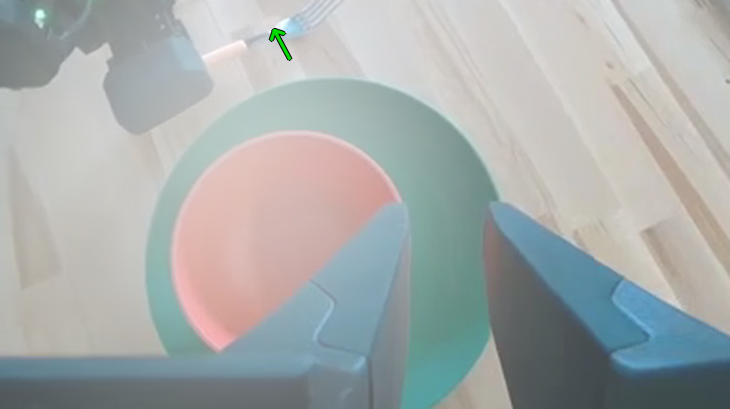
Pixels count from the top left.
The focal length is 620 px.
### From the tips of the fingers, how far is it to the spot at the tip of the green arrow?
It's 0.440 m.

